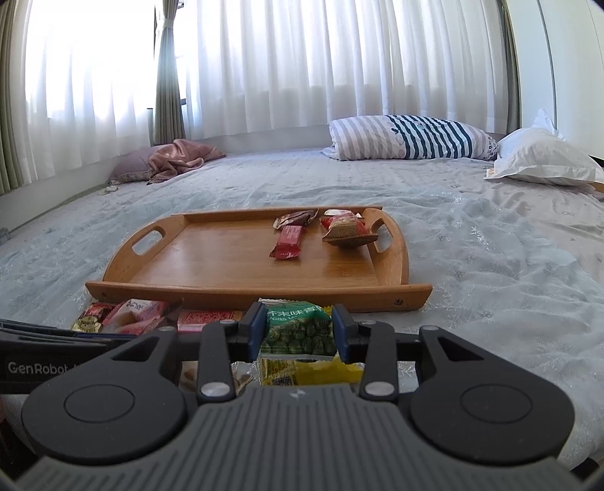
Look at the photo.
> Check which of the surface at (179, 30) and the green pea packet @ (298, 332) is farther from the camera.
The surface at (179, 30) is deeper.
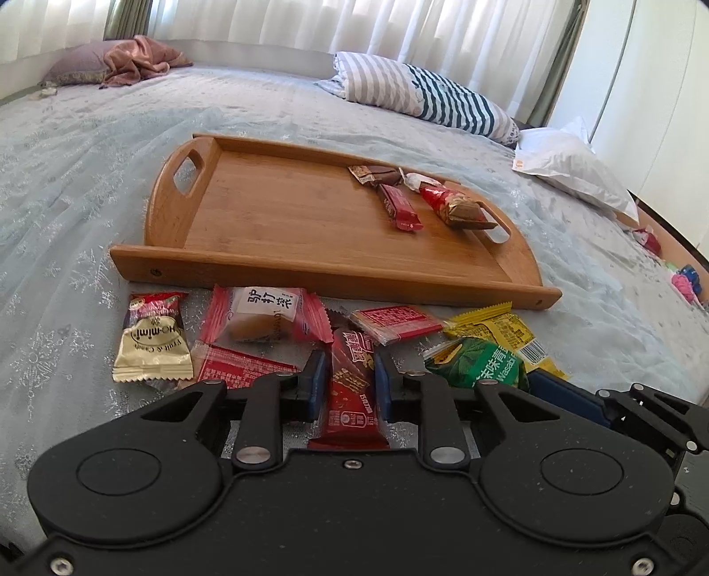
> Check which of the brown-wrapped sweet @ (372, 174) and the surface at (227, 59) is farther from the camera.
The surface at (227, 59) is deeper.
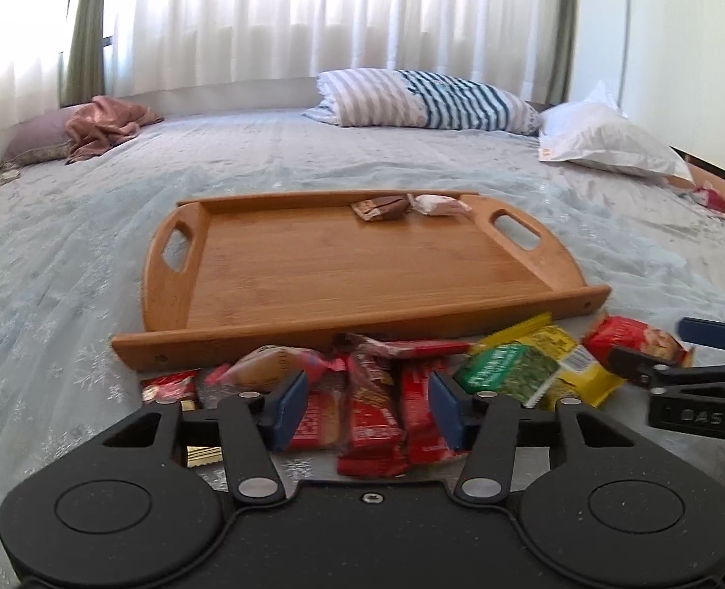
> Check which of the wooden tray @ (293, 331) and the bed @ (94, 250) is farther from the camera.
The bed is deeper.
